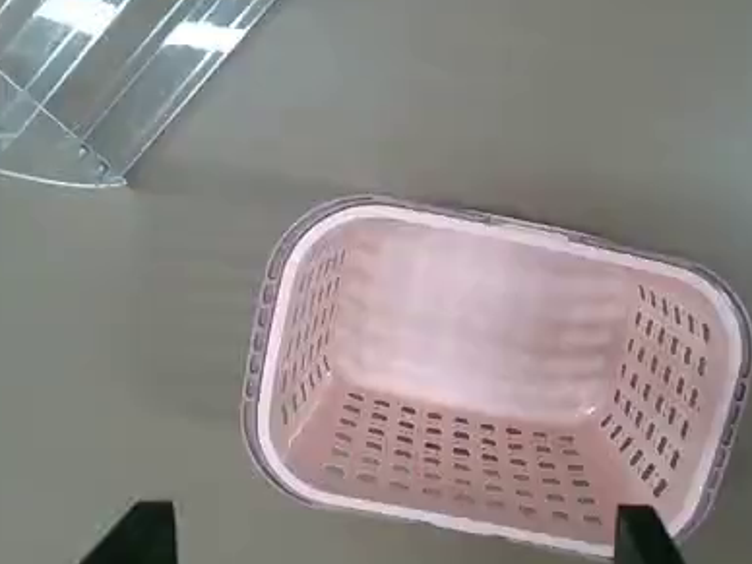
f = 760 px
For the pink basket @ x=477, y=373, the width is 20 cm.
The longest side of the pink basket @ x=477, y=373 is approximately 30 cm.
